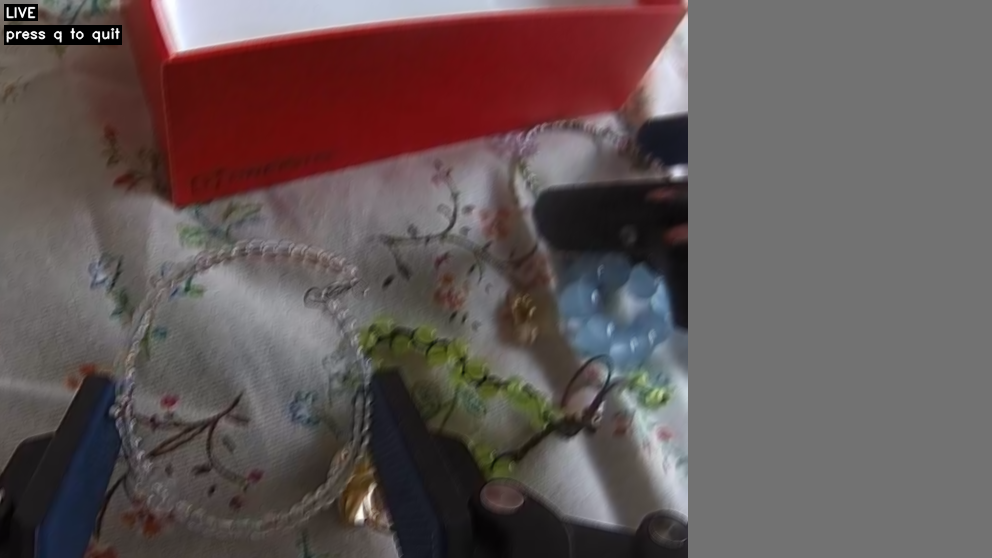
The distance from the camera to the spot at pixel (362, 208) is 163 mm.
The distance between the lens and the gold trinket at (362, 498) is 133 mm.
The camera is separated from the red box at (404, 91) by 144 mm.
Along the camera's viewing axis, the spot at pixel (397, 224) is 164 mm out.
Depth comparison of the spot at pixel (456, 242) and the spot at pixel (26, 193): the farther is the spot at pixel (456, 242).
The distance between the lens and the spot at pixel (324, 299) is 153 mm.
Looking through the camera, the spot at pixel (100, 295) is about 136 mm away.
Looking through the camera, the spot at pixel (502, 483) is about 84 mm away.
